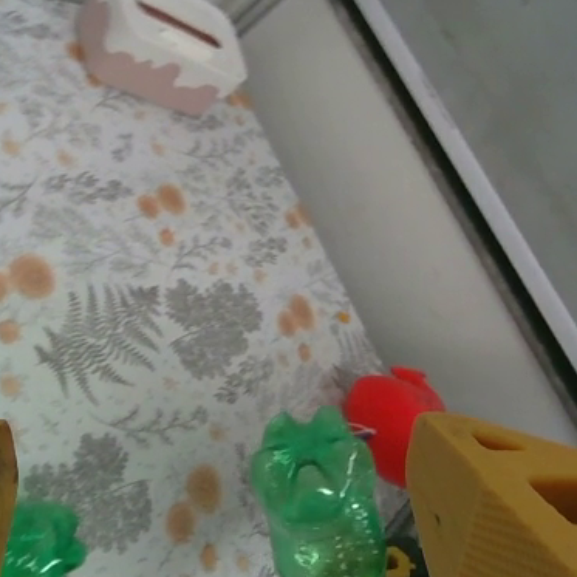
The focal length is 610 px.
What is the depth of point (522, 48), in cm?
77.5
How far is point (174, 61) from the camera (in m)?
0.685
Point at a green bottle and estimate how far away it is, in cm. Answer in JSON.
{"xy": [314, 475], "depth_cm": 28.2}
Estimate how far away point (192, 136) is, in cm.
77.5
